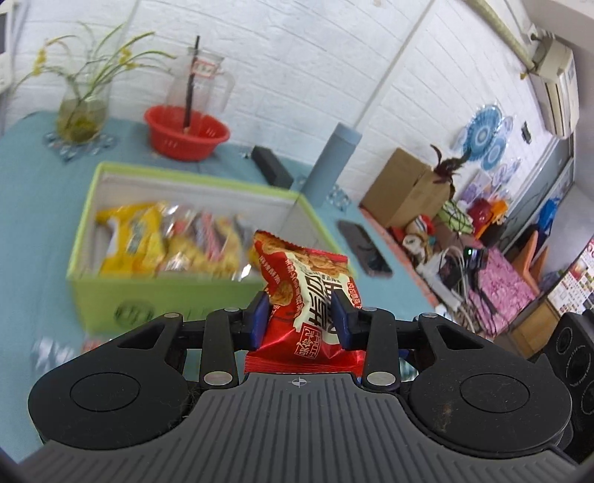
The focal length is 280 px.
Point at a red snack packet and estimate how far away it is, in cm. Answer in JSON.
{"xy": [308, 294], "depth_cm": 13.1}
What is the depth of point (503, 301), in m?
1.094
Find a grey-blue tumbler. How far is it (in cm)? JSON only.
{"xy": [334, 160], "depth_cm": 56.7}
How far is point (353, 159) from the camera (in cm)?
87.5
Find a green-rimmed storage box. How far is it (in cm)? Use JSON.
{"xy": [111, 297], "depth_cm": 17.0}
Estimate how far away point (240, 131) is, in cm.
66.3
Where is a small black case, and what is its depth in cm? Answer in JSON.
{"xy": [273, 165], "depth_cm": 60.8}
